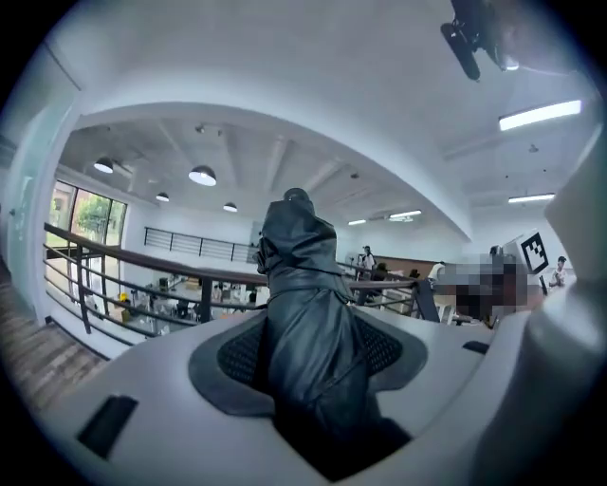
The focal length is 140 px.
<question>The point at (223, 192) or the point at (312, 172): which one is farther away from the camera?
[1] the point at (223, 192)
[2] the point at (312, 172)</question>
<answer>1</answer>
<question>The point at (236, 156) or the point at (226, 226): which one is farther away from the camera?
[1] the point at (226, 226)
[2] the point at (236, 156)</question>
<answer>1</answer>
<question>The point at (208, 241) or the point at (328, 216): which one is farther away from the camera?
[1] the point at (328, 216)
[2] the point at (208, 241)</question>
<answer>1</answer>
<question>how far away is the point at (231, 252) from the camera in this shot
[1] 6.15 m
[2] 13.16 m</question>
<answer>1</answer>
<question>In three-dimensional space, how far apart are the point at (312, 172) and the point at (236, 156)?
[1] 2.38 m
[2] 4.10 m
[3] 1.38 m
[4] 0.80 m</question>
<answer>1</answer>
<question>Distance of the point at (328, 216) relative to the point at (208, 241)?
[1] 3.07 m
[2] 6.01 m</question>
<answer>2</answer>
